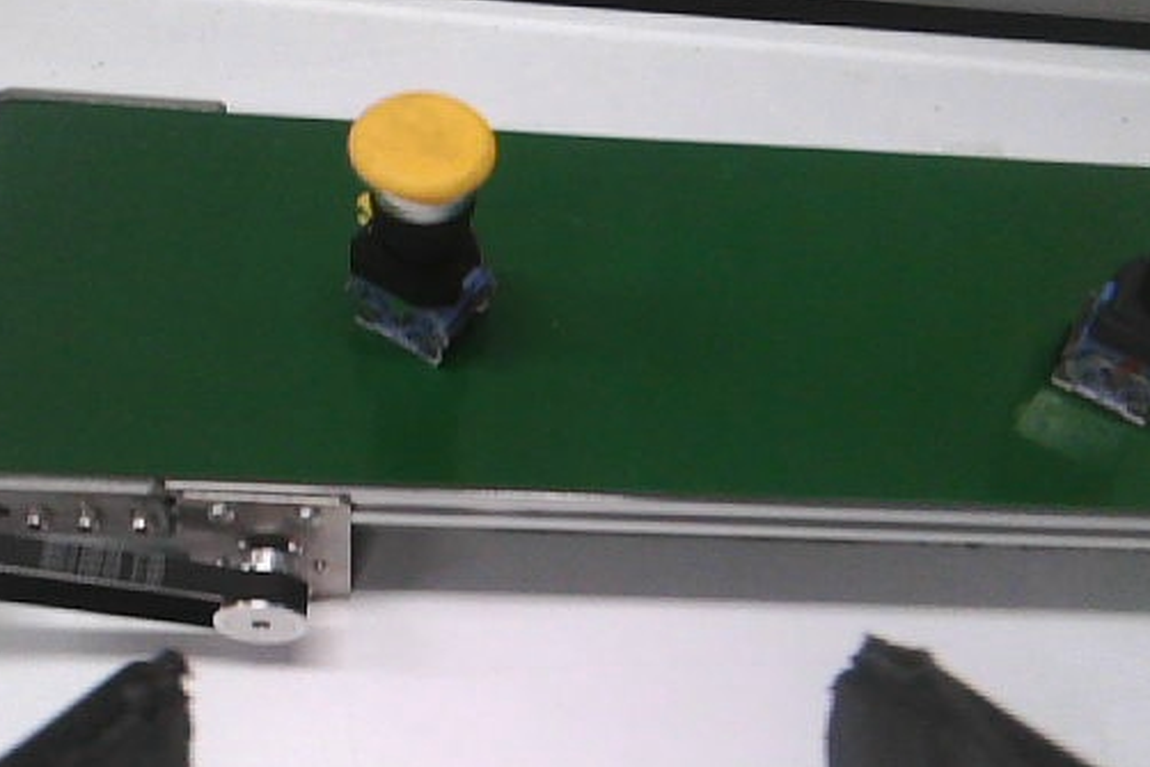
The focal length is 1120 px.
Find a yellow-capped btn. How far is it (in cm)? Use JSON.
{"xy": [424, 152], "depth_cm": 29.2}
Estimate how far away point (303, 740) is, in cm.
35.2
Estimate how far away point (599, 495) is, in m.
0.327
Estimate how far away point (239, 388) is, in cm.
33.2
